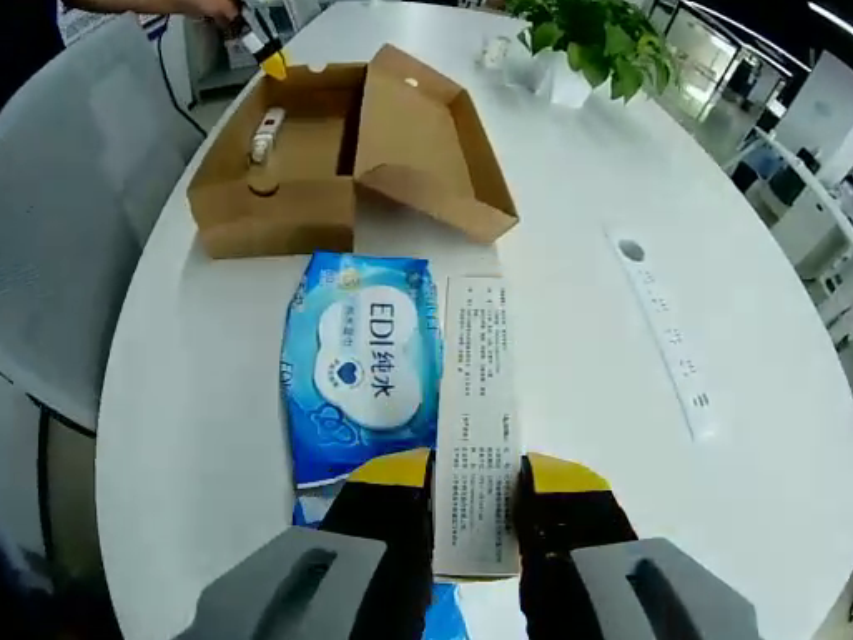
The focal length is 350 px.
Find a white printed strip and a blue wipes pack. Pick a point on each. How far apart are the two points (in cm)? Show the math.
White printed strip: pixel (479, 393), depth ≈ 11.5 cm
Blue wipes pack: pixel (361, 368), depth ≈ 22.3 cm
Difference across the image ≈ 8.1 cm
Depth difference = 22.3 - 11.5 = 10.8 cm
Straight-line distance = √(difference across the image² + depth difference²) = √(8.1² + 10.8²) = 13.5 cm
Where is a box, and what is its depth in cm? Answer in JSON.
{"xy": [325, 152], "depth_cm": 39.7}
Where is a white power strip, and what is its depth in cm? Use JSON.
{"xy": [665, 334], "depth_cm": 36.1}
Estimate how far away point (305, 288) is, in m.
0.246
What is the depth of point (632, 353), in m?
0.334
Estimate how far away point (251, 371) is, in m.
0.230
